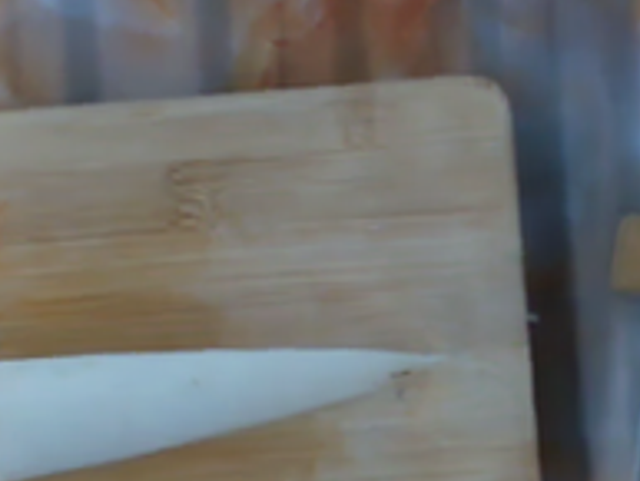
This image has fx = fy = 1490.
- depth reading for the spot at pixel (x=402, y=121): 43.6 centimetres
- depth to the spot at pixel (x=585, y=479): 44.5 centimetres
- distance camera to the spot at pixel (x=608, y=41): 45.7 centimetres
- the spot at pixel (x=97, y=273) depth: 42.7 centimetres
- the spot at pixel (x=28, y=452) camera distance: 40.1 centimetres
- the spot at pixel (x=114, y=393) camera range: 40.1 centimetres
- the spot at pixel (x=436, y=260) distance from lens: 43.2 centimetres
